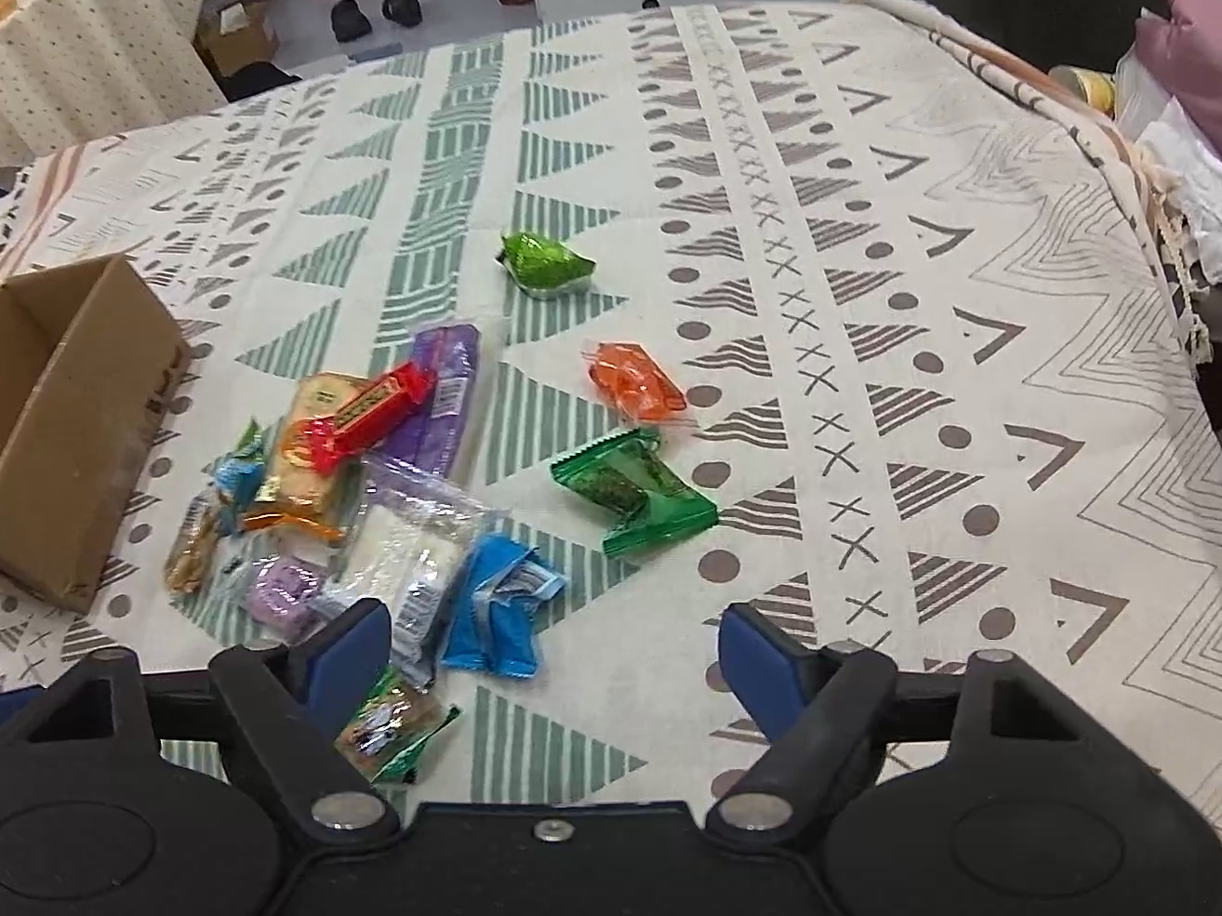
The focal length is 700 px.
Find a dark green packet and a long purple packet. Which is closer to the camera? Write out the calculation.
Dark green packet: pixel (619, 471), depth ≈ 29.4 cm
Long purple packet: pixel (429, 438), depth ≈ 32.8 cm
Comparison: 29.4 < 32.8
Closer: dark green packet
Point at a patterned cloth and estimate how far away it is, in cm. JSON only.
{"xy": [904, 303], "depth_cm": 35.2}
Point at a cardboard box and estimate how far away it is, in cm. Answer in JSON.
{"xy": [25, 455], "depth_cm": 29.0}
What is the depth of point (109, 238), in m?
0.600
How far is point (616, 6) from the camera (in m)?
1.461
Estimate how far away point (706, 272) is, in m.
0.397
